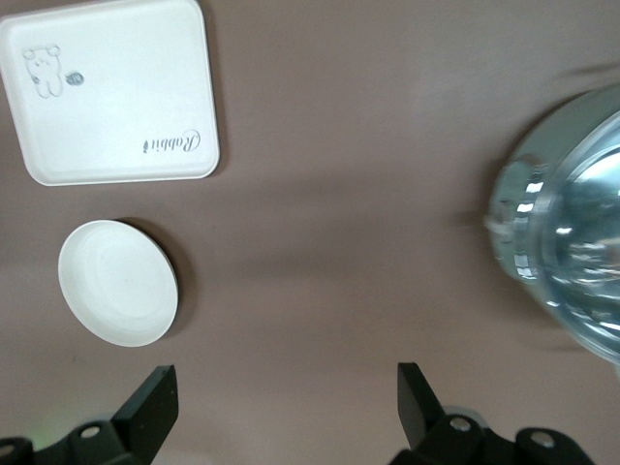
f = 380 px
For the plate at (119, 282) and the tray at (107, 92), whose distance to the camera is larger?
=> the plate
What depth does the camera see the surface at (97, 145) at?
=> 517 mm
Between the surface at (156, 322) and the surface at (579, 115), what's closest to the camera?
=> the surface at (579, 115)
